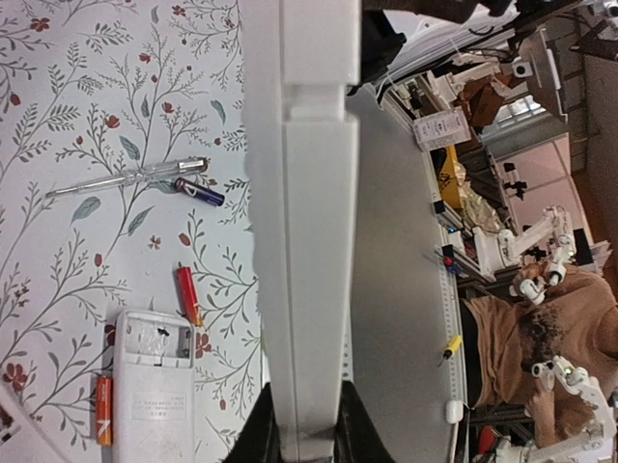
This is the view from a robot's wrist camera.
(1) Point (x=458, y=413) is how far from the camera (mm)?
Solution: Close to 488 mm.
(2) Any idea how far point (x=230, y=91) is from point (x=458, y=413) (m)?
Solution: About 0.620 m.
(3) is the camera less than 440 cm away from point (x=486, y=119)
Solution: Yes.
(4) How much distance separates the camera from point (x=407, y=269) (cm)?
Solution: Depth: 51.3 cm.
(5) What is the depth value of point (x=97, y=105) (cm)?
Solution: I'd estimate 20.4 cm.
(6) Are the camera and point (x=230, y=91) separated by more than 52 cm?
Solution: No.
